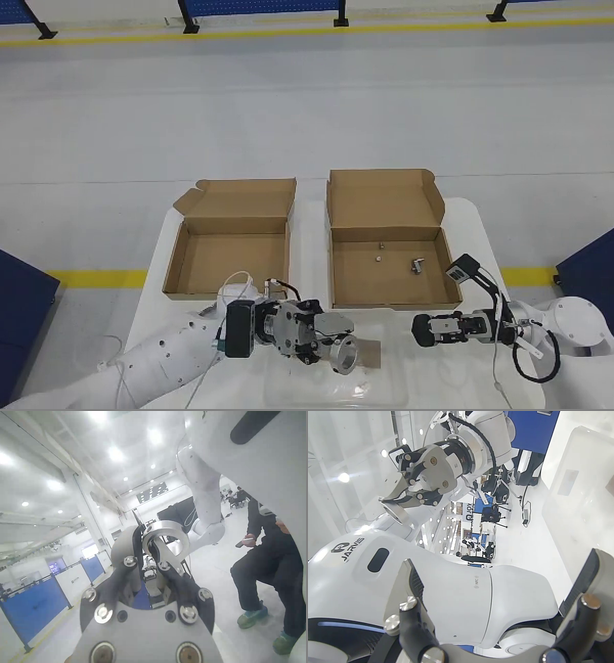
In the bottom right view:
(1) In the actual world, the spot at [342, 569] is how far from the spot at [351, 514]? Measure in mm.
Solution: 4271
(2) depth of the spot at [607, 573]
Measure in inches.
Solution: 2.7
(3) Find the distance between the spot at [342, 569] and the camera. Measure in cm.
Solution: 33.6
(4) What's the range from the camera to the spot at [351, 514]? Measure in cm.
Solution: 398.9
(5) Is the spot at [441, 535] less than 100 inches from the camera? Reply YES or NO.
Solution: NO
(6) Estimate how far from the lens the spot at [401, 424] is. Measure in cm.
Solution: 486.1
